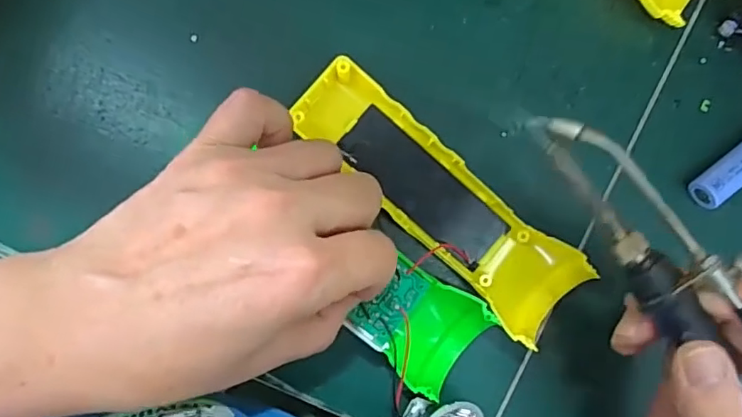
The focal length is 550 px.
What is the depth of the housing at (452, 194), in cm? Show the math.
Opposite edges: (309, 85), (555, 302)
Actual size ≈ 16.1 cm
Apparent size = sqrt((555 - 309)^2 + (302 - 85)^2) = 328 px
Distance from the camera = focal length * actual size / apparent size = 550 * 16.1 / 328 = 27.0 cm
